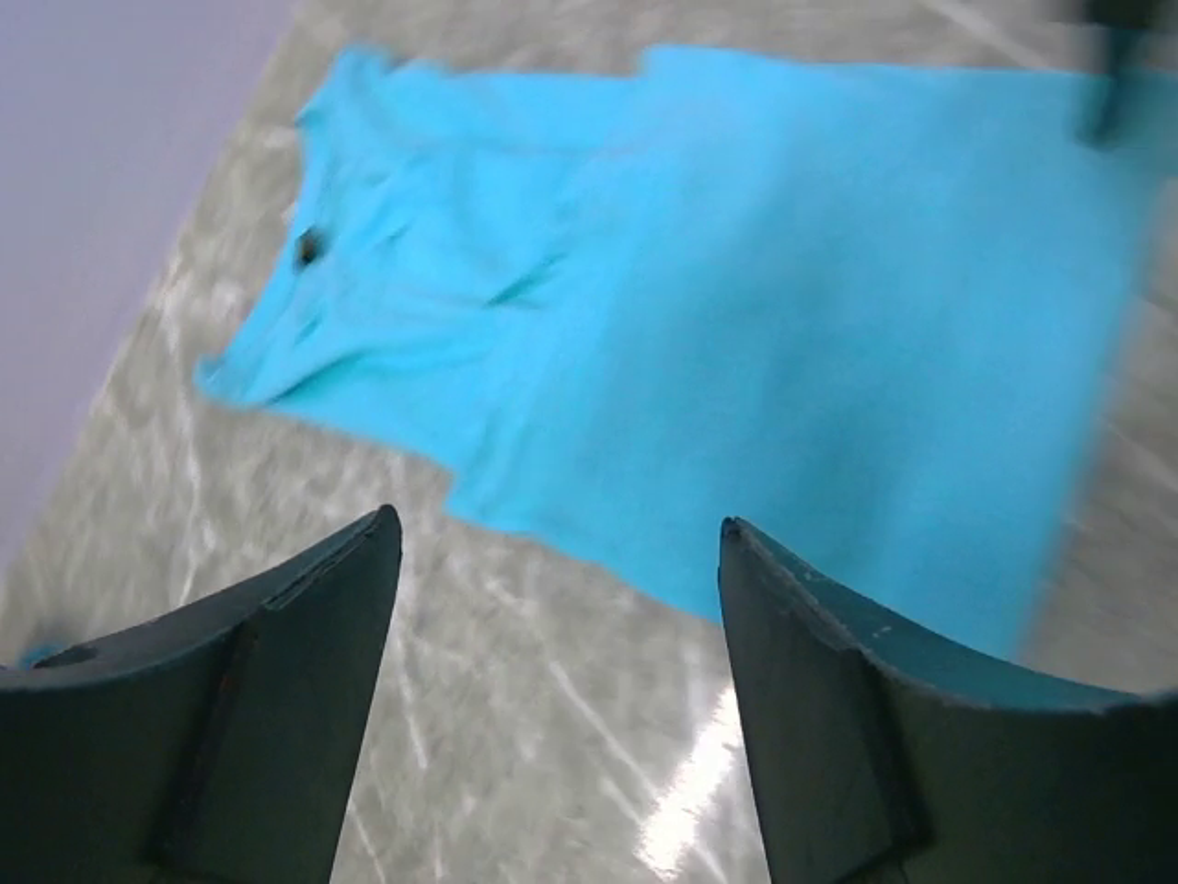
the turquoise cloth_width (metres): 0.238
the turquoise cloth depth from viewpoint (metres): 0.276
